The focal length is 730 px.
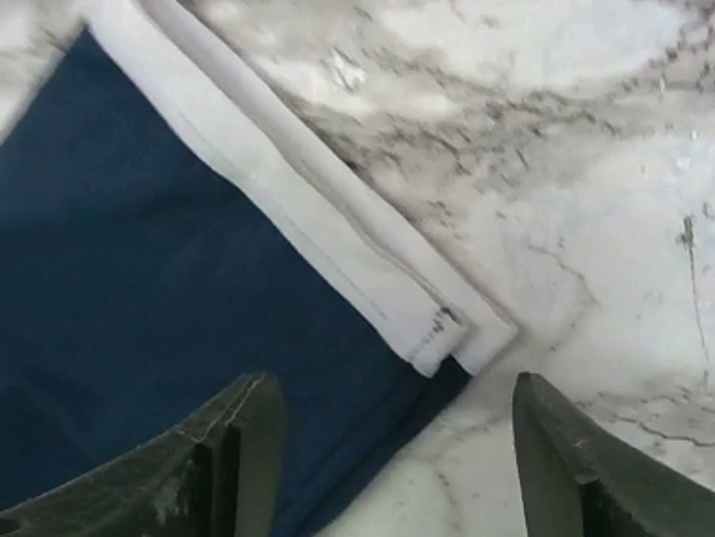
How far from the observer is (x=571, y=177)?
18.3cm

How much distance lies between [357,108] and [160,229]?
6.7cm

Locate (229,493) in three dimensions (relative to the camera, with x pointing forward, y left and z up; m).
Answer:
(0.104, 0.018, -0.032)

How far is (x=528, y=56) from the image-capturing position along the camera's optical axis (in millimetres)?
183

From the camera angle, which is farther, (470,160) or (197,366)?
(197,366)

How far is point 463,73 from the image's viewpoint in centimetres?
18.9

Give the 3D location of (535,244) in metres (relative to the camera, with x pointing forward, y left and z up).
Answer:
(0.188, -0.047, 0.006)

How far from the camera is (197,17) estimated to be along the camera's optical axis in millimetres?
211

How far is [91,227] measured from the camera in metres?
0.224

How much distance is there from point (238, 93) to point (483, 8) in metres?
0.071

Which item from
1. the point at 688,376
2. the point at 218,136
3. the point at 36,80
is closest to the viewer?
the point at 688,376

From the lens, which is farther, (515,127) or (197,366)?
(197,366)

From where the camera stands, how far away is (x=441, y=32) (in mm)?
189

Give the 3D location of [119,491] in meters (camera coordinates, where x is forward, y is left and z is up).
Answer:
(0.087, 0.028, -0.026)

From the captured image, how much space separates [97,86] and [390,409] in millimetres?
125

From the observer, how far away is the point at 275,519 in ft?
0.697

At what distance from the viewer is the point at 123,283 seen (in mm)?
222

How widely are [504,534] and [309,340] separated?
0.077 m

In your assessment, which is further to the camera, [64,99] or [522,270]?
[64,99]

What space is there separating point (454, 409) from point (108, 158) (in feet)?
0.404

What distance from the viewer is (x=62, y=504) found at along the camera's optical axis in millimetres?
84

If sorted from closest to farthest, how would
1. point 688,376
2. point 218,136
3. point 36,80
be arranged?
point 688,376
point 218,136
point 36,80

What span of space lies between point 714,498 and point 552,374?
11.2cm
